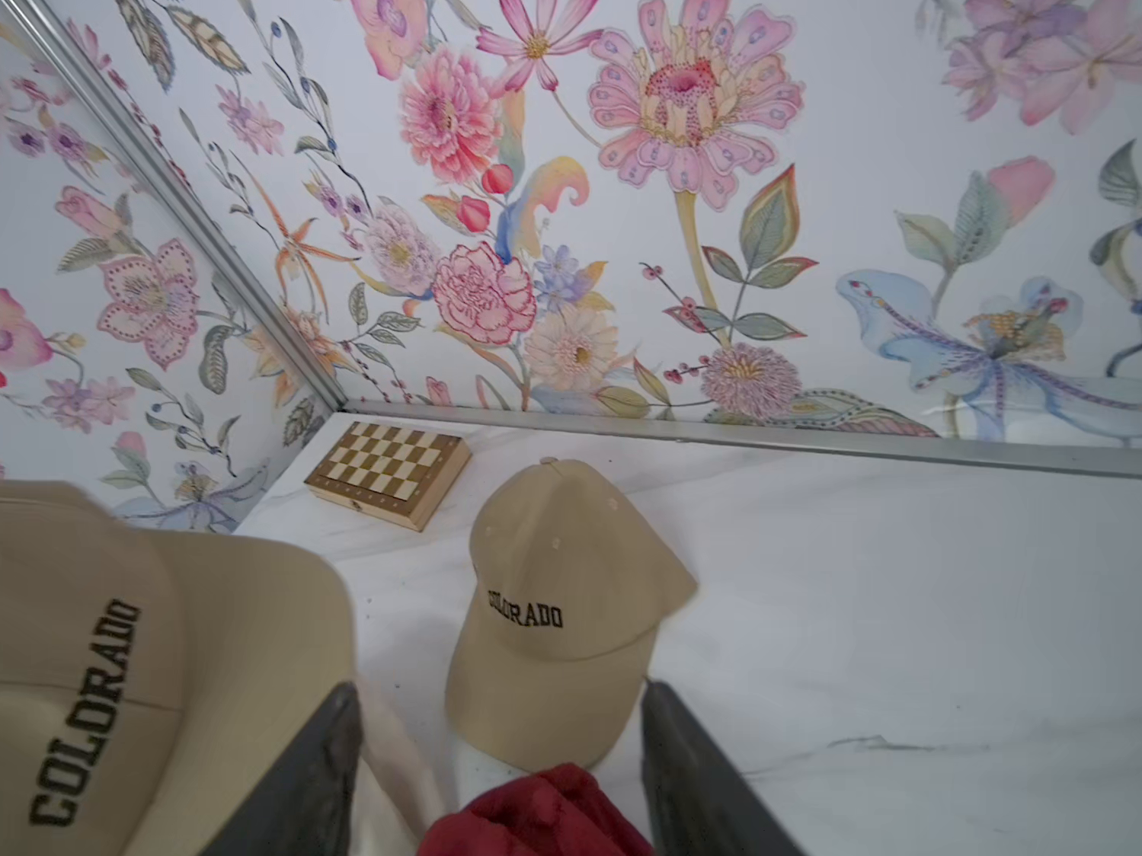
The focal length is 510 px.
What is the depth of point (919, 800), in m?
0.286
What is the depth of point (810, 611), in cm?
37.3
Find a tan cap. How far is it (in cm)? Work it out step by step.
Location: (578, 574)
Edges: (483, 750), (618, 490)
Size in pixels = sqrt((618 - 483)^2 + (750 - 490)^2) = 293 px
Physical size: about 22.1 cm
Distance from the camera = focal length * physical size / size in pixels = 510 * 22.1 / 293 = 38.5 cm
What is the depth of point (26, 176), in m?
0.648
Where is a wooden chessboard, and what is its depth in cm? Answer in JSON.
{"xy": [390, 470], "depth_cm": 67.1}
